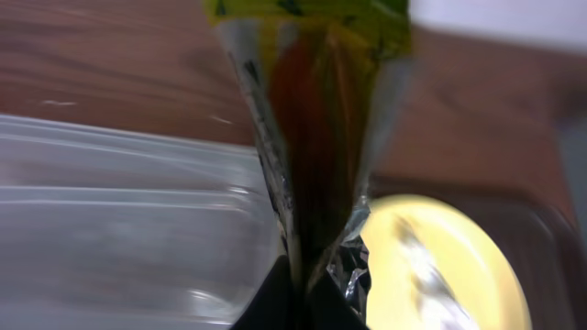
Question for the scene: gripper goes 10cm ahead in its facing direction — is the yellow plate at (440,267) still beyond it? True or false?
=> true
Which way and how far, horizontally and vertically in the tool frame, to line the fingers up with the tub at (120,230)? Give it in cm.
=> left by 15.5cm / down by 9.5cm
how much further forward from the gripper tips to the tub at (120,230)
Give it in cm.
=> 13.9cm
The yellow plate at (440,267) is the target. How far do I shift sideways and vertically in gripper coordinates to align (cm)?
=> right by 13.9cm / down by 13.9cm
